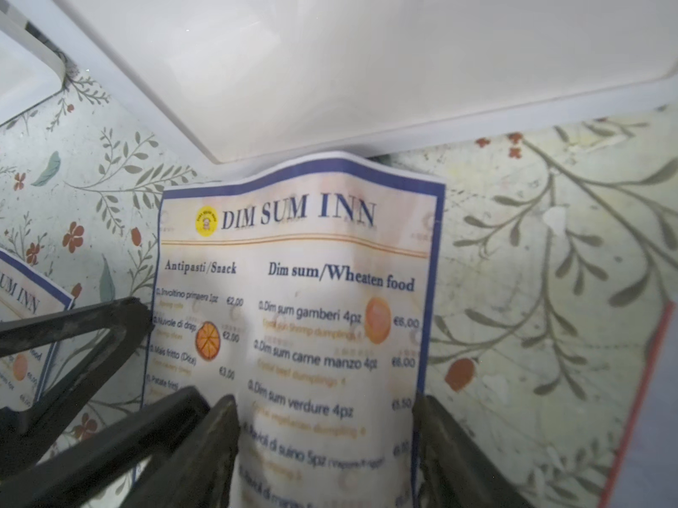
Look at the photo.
1. If you stretched a string from the point at (609, 320) straight to the point at (29, 284), how long would it be?
27.4 cm
2. The point at (29, 284): how much farther than the point at (539, 286)?
7.2 cm
3. What distance is the point at (601, 70) from the camera at?
8.7 cm
4. Now find how far the point at (603, 459) is from the point at (601, 70).
10.6 cm
5. the camera and the point at (569, 203) less than 20 cm apart?
yes
6. Identify the one closer to the camera: the point at (141, 223) or the point at (603, 459).
the point at (603, 459)
